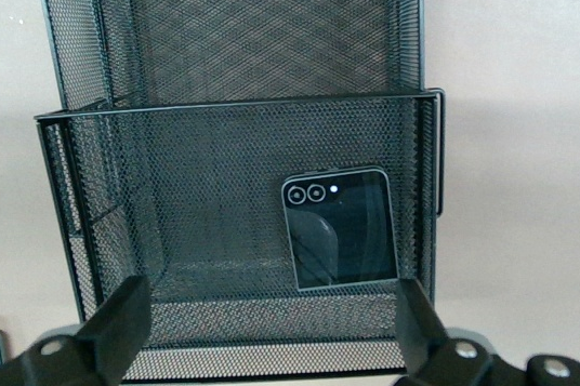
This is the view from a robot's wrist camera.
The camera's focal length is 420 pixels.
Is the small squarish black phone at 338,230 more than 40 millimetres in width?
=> Yes
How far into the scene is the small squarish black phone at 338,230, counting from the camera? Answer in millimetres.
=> Roughly 291 millimetres from the viewpoint.
